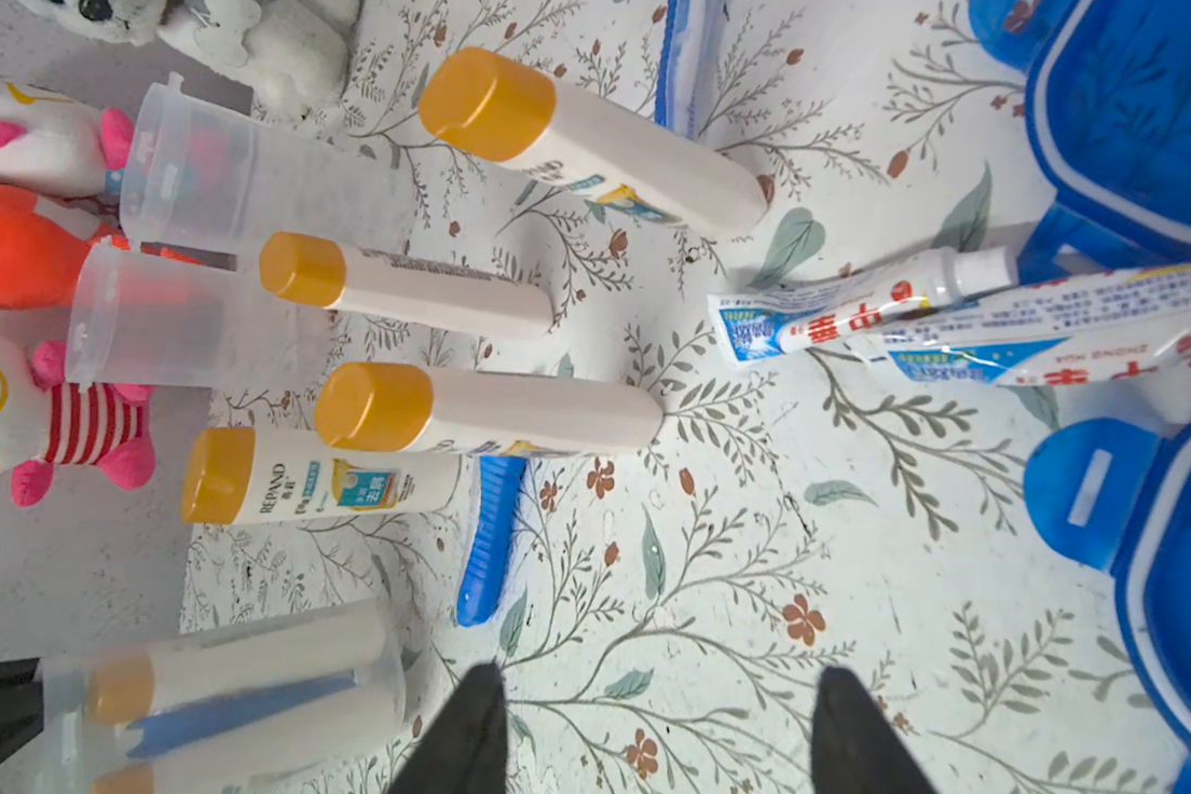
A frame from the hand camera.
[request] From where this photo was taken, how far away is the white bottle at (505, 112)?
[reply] 18.8 centimetres
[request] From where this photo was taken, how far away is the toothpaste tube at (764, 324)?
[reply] 23.7 centimetres
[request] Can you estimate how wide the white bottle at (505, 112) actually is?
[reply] 2.6 centimetres
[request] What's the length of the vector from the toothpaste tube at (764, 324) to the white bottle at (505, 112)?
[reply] 10.4 centimetres
